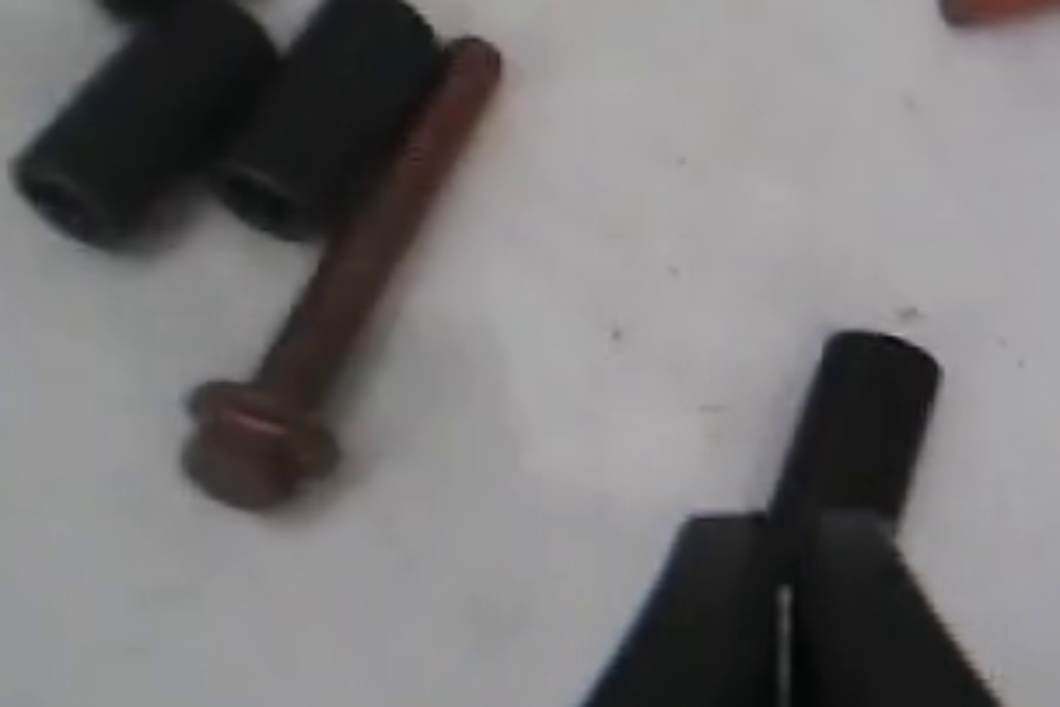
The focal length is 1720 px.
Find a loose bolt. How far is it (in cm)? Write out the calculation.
Pixel: (344, 267)
Edges: (213, 500), (472, 142)
Size in the image = sqrt((472 - 213)^2 + (500 - 142)^2) = 442 px
True size ≈ 6.3 cm
Distance = focal length * true size / size in the image = 1720 * 6.3 / 442 = 24.5 cm
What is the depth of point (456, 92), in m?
0.249
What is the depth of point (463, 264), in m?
0.249
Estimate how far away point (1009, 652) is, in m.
0.246
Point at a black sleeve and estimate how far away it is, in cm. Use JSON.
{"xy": [862, 425], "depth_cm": 24.0}
